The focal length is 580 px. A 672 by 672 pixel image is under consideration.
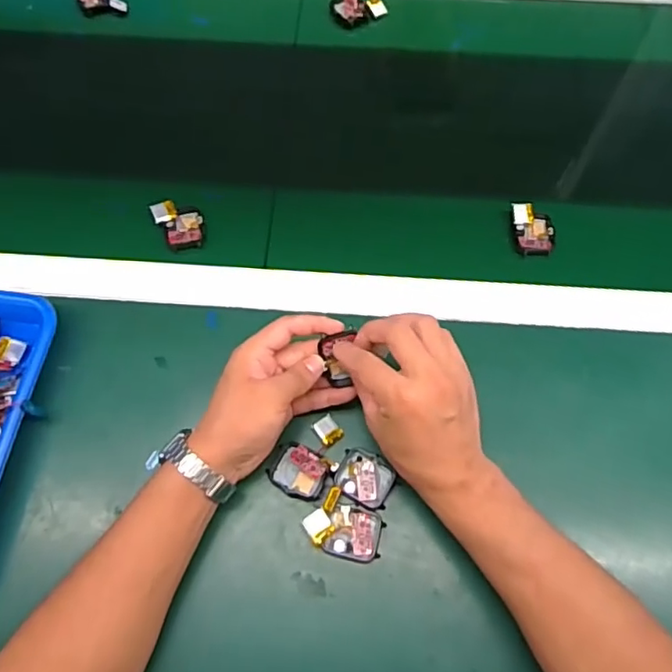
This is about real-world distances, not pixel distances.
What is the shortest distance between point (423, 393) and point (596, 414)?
0.192 m

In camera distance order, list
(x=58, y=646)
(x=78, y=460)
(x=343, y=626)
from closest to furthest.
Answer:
(x=58, y=646)
(x=343, y=626)
(x=78, y=460)

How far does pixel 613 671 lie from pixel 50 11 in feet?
2.714

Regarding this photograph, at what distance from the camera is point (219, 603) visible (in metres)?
0.421

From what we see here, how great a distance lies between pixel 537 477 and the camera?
46.4cm

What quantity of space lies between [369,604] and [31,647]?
22.4 centimetres

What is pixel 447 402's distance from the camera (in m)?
0.379

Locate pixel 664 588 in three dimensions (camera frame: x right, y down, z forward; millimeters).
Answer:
(242, 186, 424)

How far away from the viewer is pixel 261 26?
66.2 cm

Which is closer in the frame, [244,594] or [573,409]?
[244,594]

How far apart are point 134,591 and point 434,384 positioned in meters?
0.240

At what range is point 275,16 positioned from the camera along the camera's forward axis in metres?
0.666

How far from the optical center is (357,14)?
2.178 ft

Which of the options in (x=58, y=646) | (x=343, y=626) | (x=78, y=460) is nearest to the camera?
(x=58, y=646)

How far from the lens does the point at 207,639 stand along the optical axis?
0.411m

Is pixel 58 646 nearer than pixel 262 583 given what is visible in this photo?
Yes

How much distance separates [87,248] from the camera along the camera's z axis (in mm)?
692

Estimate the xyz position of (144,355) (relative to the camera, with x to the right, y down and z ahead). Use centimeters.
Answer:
(-16.9, 1.7, 50.8)

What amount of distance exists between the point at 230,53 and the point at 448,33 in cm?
26.1

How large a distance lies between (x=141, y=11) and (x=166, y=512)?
22.86 inches

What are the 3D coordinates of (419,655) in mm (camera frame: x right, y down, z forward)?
(60, 229, 412)

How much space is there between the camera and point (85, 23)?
26.05 inches

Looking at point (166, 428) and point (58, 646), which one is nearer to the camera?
point (58, 646)
